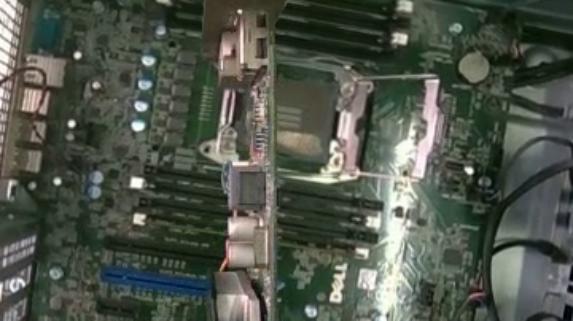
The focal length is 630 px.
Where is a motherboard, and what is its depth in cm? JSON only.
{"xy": [390, 80], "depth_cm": 40.0}
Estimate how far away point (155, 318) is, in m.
0.402
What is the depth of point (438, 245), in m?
0.406
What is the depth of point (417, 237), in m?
0.405
